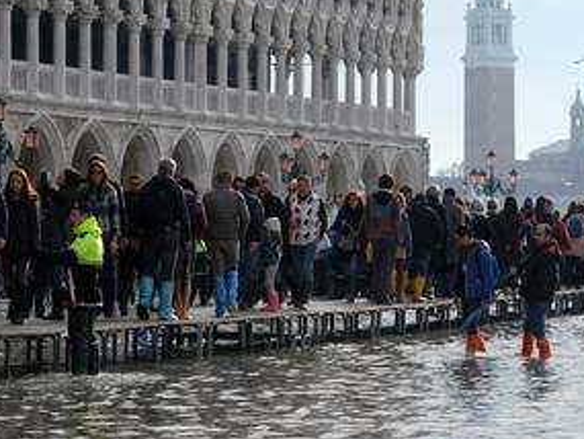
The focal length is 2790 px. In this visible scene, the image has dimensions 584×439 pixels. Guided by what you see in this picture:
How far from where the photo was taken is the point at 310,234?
28.4 m

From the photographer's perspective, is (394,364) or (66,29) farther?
(66,29)

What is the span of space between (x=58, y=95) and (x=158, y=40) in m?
5.11

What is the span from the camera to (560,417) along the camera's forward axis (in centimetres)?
1743

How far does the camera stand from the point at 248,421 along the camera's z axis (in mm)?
16794

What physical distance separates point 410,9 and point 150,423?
183 ft

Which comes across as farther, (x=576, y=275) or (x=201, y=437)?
(x=576, y=275)

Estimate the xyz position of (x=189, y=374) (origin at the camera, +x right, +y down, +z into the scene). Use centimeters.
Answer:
(-80, 121, 2183)

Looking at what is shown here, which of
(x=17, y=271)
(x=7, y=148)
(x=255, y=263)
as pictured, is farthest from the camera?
(x=7, y=148)

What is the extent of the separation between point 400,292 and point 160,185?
804cm

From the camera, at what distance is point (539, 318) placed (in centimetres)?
2493

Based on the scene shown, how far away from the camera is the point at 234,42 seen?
61.8m

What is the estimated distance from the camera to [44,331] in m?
21.8

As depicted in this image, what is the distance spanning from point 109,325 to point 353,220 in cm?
827

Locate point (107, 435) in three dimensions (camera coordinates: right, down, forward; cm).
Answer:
(-103, 120, 1559)

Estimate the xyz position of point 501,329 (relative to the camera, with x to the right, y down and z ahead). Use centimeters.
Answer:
(242, 127, 3230)

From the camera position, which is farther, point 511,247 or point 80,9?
point 80,9

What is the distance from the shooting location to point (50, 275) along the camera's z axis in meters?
24.2

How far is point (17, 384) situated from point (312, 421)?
413 cm

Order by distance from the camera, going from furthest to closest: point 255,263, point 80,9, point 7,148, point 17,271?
point 80,9 → point 7,148 → point 255,263 → point 17,271

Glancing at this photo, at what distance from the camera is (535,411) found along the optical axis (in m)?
18.0

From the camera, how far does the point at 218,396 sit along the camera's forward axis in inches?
750

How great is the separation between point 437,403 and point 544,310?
21.4 ft
